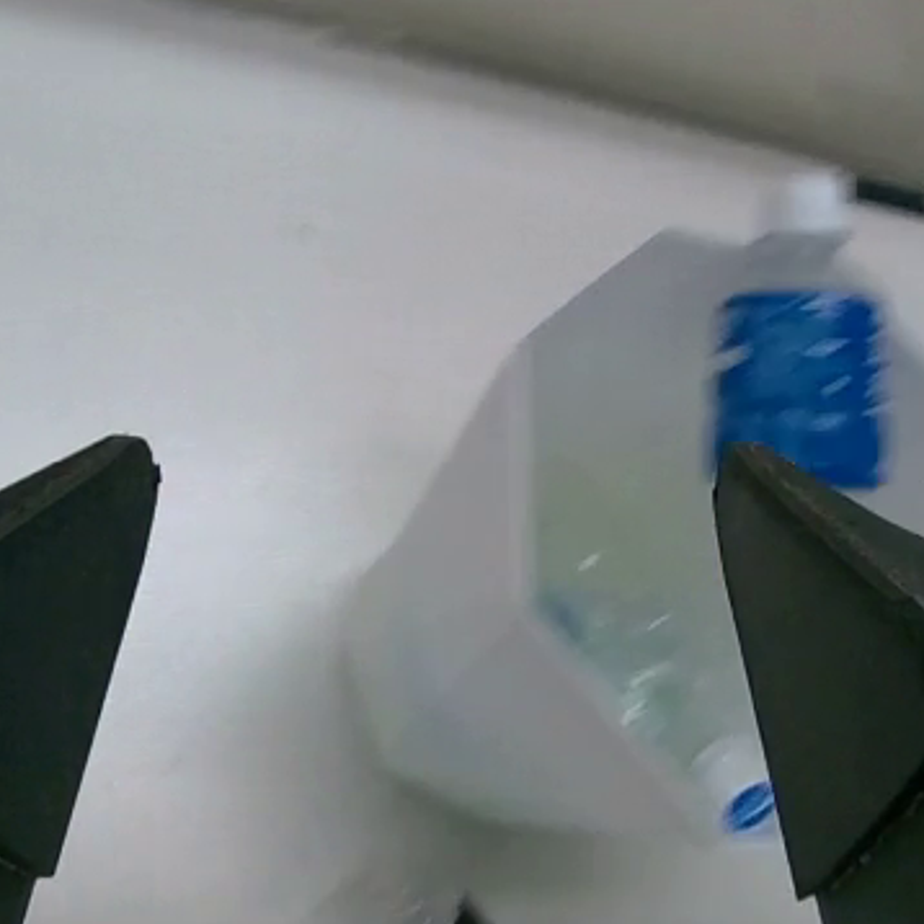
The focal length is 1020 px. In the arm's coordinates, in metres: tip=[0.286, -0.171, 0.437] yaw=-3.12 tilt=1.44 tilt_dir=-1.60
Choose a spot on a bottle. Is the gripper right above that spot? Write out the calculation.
Bottle: at (798, 344)
Where the gripper would land: (104, 802)
Gap right in the picture: about 0.186 m
Gap up in the picture: about 0.130 m
Picture right, in the arm's axes = (cos(yaw), sin(yaw)) = (cos(-3.12), sin(-3.12)) = (-1.000, -0.022)
Picture up, in the arm's axes = (-sin(yaw), cos(yaw)) = (0.022, -1.000)
Move = gap right * picture right + gap up * picture up = 0.186 * (-1.000, -0.022) + 0.130 * (0.022, -1.000) = (-0.183, -0.134) m
New position = tip + move = (0.286, -0.171) + (-0.183, -0.134) = (0.103, -0.305) m
Length of the move = sqrt((-0.183)^2 + (-0.134)^2) = 0.227 m
Lined up (within 0.02 m)? 0.227 >= 0.02, so no
